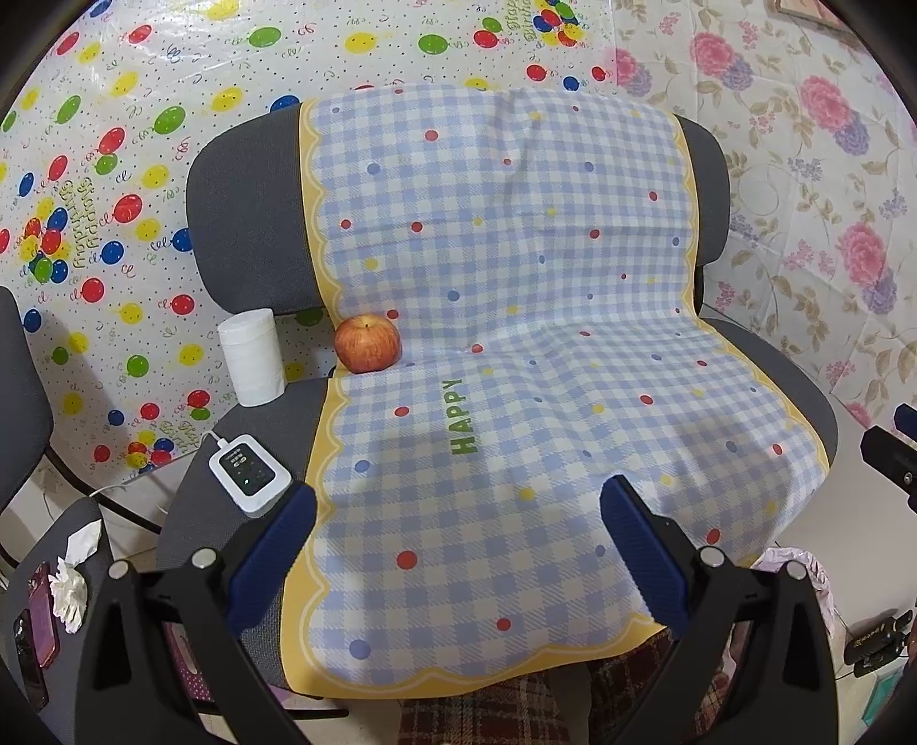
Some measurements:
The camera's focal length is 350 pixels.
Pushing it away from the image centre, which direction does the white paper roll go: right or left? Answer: Left.
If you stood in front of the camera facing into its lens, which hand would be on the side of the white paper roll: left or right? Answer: Right.
